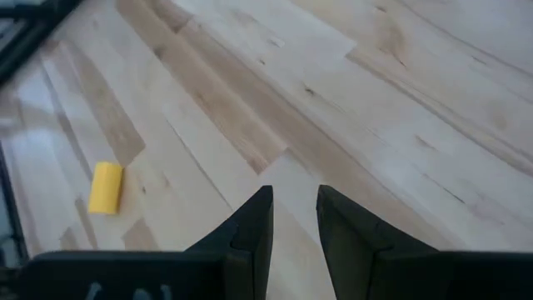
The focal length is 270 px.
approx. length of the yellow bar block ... 0.061 m
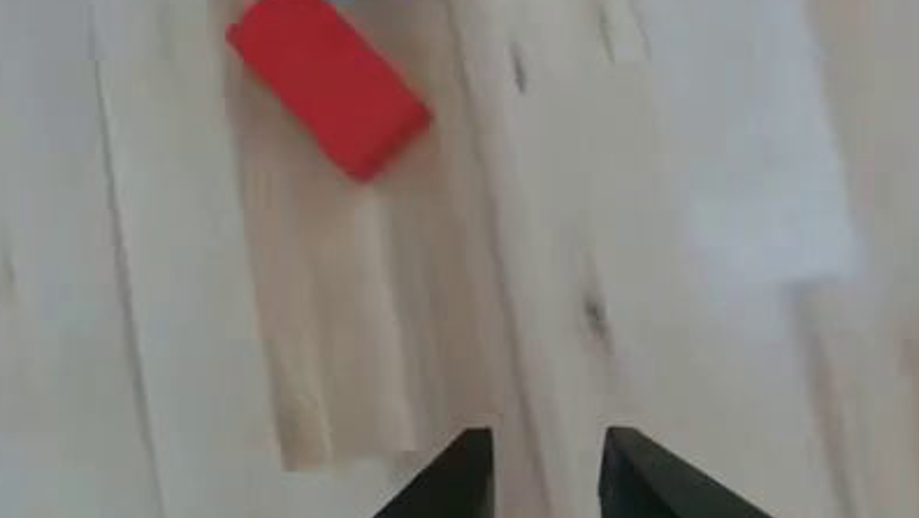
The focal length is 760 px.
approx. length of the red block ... 0.063 m
